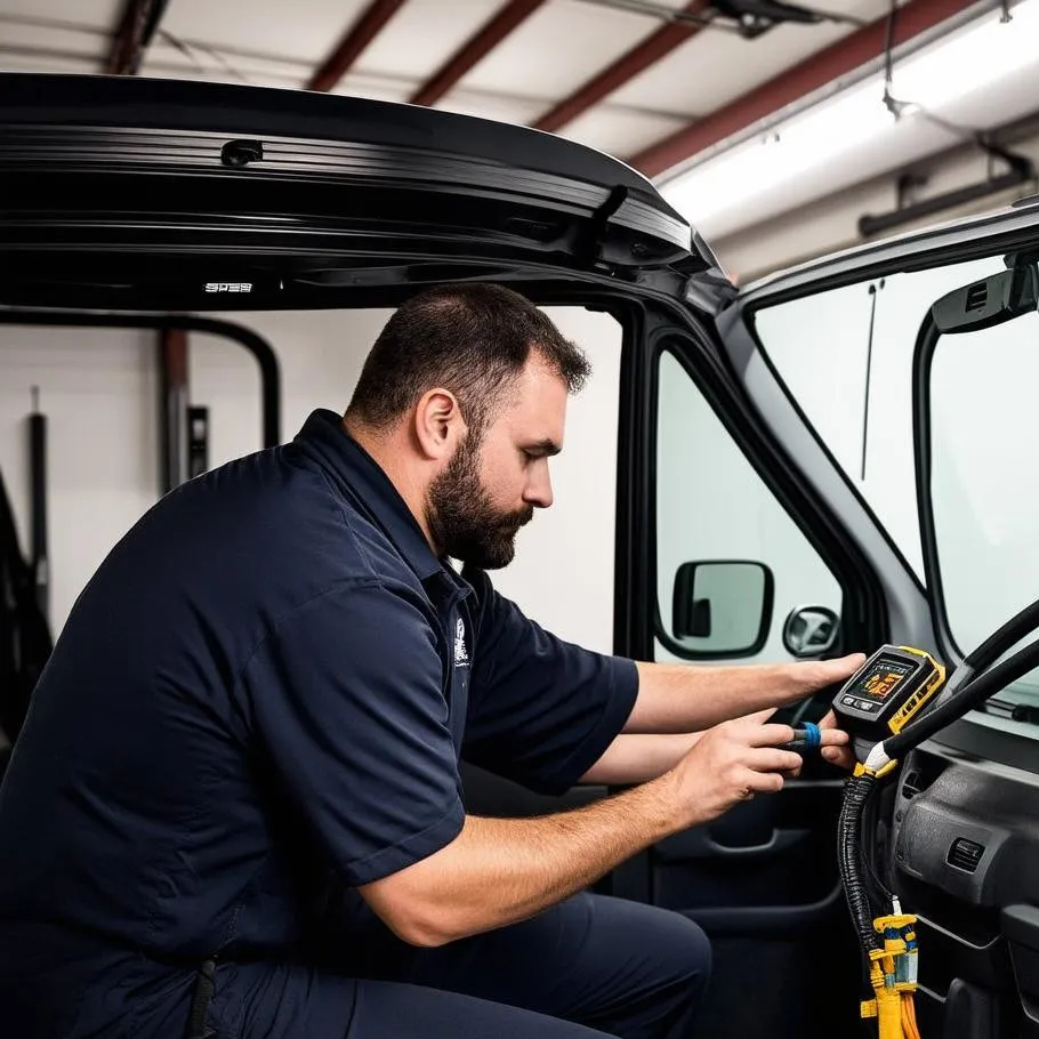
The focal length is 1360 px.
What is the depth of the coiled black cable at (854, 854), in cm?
174.9
